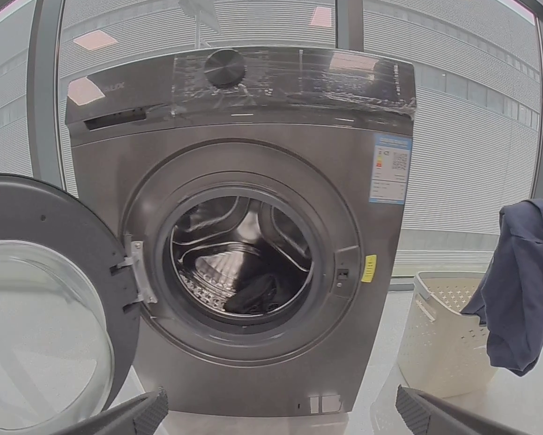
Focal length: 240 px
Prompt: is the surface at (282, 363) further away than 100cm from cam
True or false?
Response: False.

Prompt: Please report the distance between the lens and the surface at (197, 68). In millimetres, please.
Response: 338mm.

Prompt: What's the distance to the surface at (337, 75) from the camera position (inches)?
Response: 13.3in.

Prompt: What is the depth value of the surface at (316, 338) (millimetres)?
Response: 454mm.

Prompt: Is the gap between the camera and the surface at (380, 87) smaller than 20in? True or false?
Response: True.

